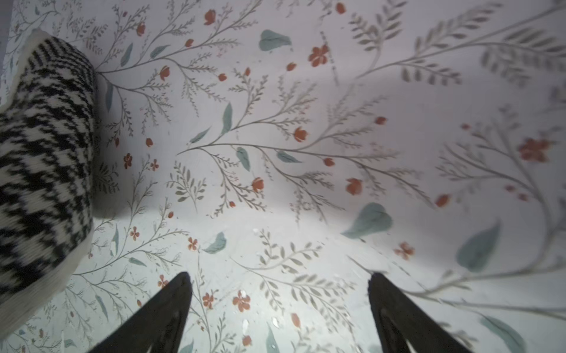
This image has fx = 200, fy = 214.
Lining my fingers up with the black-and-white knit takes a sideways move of 21.0 centimetres left.
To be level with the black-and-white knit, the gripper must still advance 11.7 centimetres.
